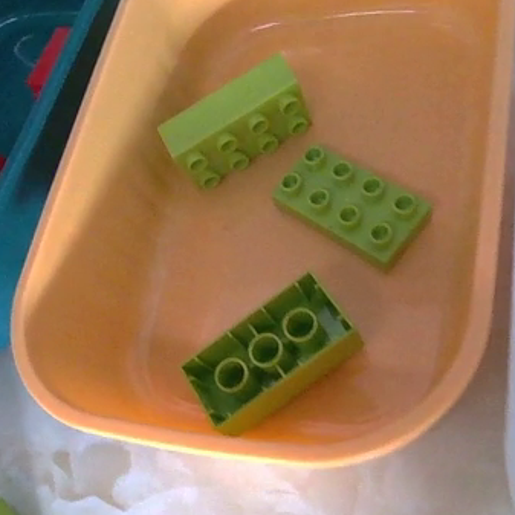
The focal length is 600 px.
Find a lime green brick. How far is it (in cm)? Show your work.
Pixel: (370, 214)
Edges: (332, 237), (371, 173)
Size in the image = √((371 - 332)² + (237 - 173)²) = 75 px
Physical size ≈ 3.1 cm
Distance from the camera = focal length · physical size / size in the image = 600 · 3.1 / 75 = 24.8 cm
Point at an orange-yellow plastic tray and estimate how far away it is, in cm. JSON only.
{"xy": [147, 263], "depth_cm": 27.6}
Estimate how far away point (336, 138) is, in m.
0.279
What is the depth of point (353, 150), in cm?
27.3
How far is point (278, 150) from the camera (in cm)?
28.5
